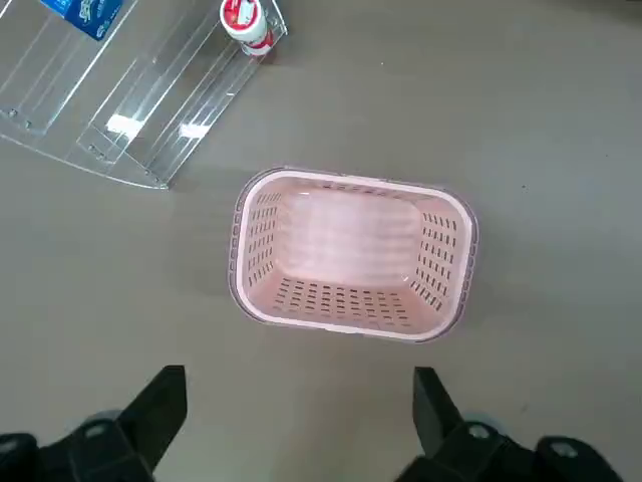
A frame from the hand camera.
camera to the spot at pixel (223, 333) distance pls
Tell me briefly.
0.683 m, roughly.
Check whether the distance from the camera to the pink basket at (351, 326) is below 1 m. Reply YES or NO.
YES
How far off is the pink basket at (351, 326) from the spot at pixel (223, 333)? Tell me briefly.
About 0.283 m.
distance the spot at pixel (459, 344) and the spot at pixel (321, 38)
Tell me briefly.
It's about 0.558 m.
